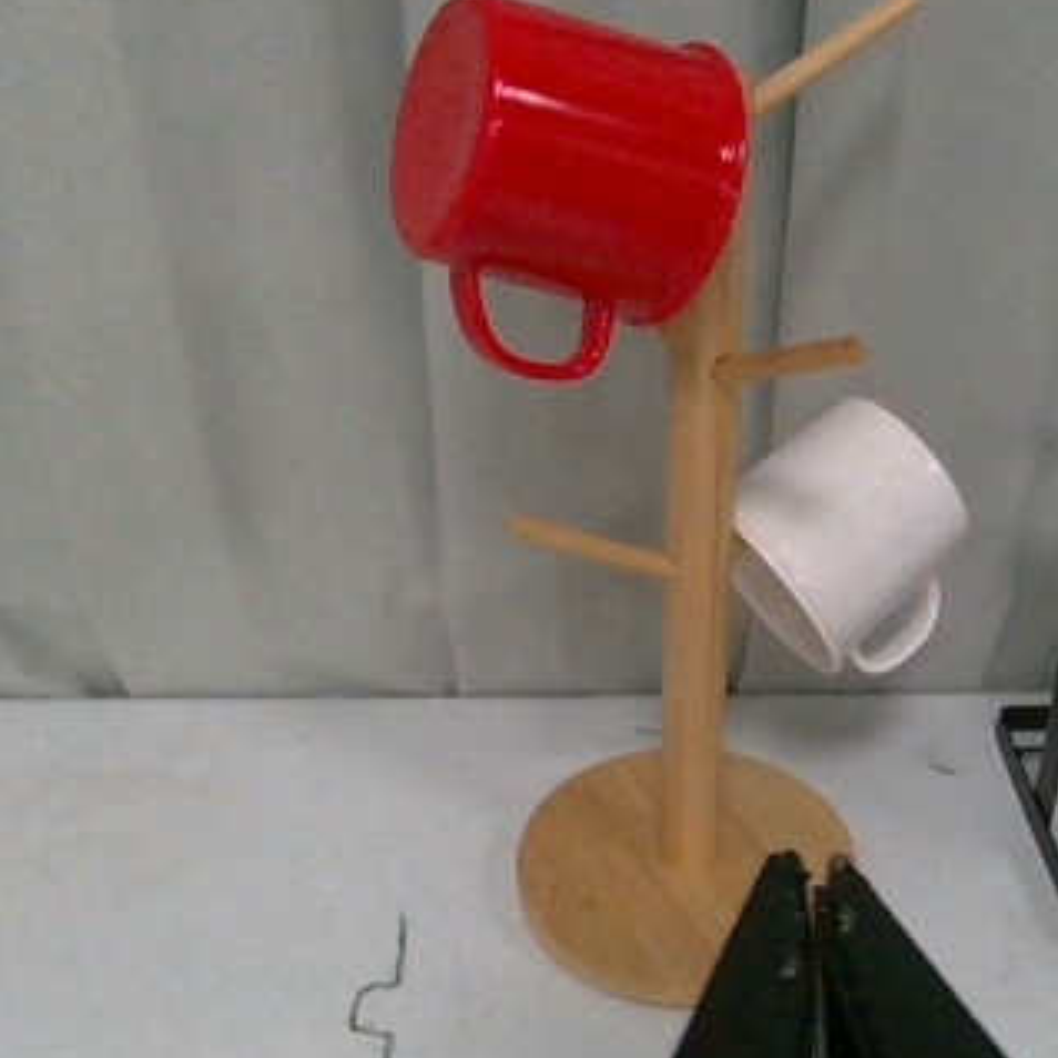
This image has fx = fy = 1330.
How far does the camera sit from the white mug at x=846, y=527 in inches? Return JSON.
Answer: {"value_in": 16.6}
